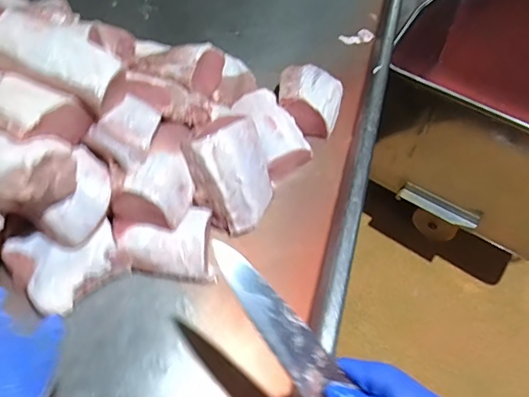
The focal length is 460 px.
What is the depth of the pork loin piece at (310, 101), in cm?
89.7
